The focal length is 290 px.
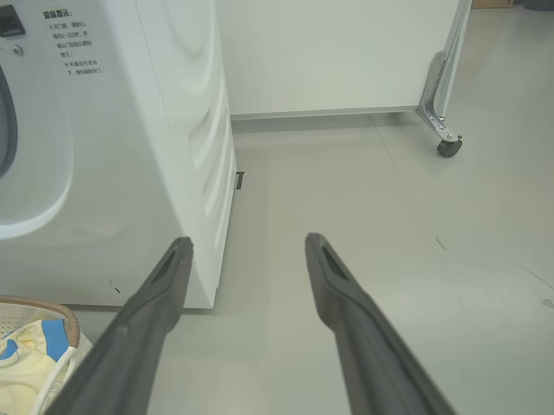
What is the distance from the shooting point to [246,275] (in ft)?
1.823

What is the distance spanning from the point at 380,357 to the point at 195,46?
1.367 feet

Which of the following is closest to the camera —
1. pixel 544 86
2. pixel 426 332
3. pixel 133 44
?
pixel 133 44

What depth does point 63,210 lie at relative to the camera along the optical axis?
0.307 metres

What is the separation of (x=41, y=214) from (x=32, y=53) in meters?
0.205

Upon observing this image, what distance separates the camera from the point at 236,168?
0.788m

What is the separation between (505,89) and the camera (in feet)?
3.695

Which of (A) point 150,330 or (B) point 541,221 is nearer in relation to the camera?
(A) point 150,330

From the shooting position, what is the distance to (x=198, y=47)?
0.386 metres

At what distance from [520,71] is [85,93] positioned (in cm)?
165.0

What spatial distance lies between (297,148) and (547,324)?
65.5 centimetres

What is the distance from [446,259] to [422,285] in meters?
0.088

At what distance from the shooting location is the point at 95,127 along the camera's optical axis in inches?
9.21

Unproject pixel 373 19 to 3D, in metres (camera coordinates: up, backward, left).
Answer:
(0.474, -0.737, -0.241)

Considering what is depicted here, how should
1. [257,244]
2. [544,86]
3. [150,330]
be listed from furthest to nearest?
1. [544,86]
2. [257,244]
3. [150,330]

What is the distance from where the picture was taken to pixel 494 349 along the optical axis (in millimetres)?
456

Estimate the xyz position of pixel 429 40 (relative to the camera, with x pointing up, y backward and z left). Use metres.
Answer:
(0.441, -0.782, -0.400)

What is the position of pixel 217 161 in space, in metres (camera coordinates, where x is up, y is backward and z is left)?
(0.083, -0.513, 0.109)

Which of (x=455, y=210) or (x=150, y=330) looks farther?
(x=455, y=210)

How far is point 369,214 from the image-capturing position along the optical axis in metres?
0.670

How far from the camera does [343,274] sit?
0.305 feet

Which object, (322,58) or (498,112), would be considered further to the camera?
(498,112)

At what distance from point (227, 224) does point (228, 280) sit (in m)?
0.122
